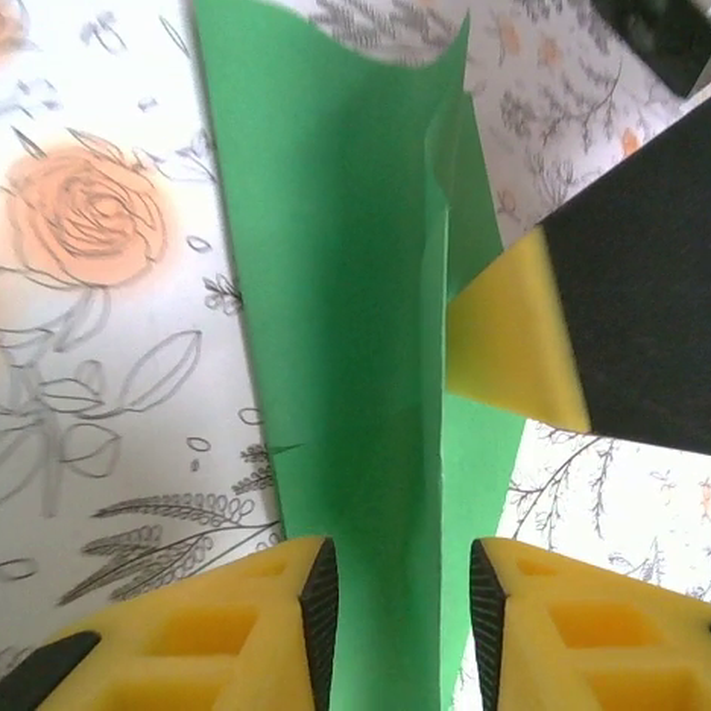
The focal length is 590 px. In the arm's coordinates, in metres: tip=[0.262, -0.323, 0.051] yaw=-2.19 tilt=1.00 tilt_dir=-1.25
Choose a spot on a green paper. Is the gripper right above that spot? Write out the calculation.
Green paper: at (342, 286)
Going straight down, the gripper lands at: (282, 557)
Error right in the image ~ 0.012 m
Error up in the image ~ 0.061 m
Image right, in the arm's axes = (cos(yaw), sin(yaw)) = (cos(-2.19), sin(-2.19)) = (-0.580, -0.814)
Image up, in the arm's axes = (-sin(yaw), cos(yaw)) = (0.814, -0.580)
Move = error right * image right + error up * image up = 0.012 * (-0.580, -0.814) + 0.061 * (0.814, -0.580) = (0.043, -0.045) m
Target = tip + move = (0.262, -0.323) + (0.043, -0.045) = (0.305, -0.368) m
Distance to move = sqrt(0.043**2 + (-0.045)**2) = 0.062 m
Lined up (within 0.02 m)? 0.062 >= 0.02, so no
